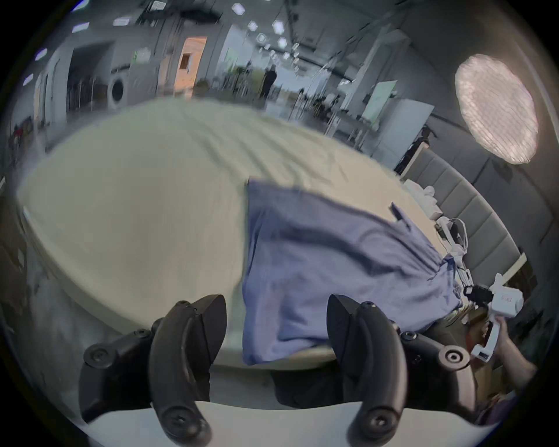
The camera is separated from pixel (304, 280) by 0.20 metres.
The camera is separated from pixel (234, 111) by 0.70 metres.
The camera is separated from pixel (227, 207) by 0.24 metres.
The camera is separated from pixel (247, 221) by 0.23 metres.
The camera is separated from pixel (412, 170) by 1.04 metres.
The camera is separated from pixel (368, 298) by 0.22 metres.
